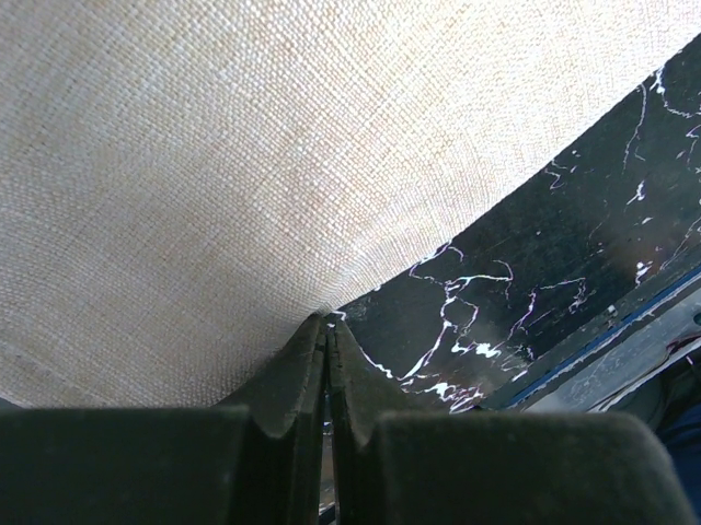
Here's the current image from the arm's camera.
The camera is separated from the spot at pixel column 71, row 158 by 8.0 cm.
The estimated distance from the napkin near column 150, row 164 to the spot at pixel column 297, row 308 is 6.1 cm.
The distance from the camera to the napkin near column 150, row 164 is 8.8 cm.
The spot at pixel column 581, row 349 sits 36.2 cm from the camera.
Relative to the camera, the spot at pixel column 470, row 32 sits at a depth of 9.7 cm.
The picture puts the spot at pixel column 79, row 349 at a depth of 11.1 cm.
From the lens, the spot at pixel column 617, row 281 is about 27.6 cm away.
